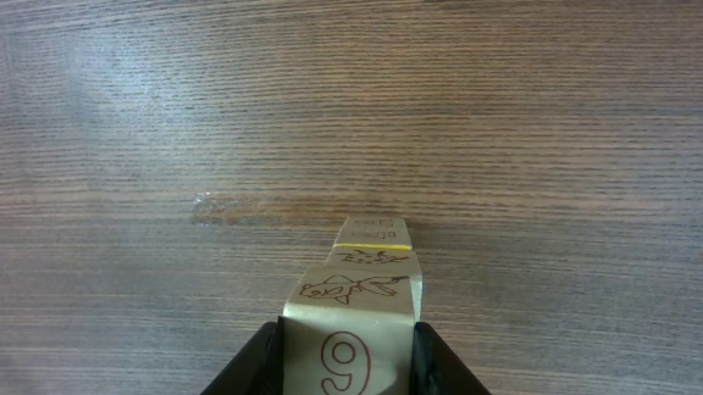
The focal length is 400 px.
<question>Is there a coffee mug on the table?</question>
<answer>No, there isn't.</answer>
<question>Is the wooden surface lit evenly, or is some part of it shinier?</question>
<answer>There's a pale sheen at the upper left.</answer>
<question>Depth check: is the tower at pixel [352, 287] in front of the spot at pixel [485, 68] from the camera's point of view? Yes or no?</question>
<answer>yes</answer>
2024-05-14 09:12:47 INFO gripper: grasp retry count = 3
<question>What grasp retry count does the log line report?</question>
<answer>The log line reports a grasp retry count of 3.</answer>
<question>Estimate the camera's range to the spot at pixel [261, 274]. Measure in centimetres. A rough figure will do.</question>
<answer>22</answer>
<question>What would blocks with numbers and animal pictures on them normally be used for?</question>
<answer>Children's play and early learning.</answer>
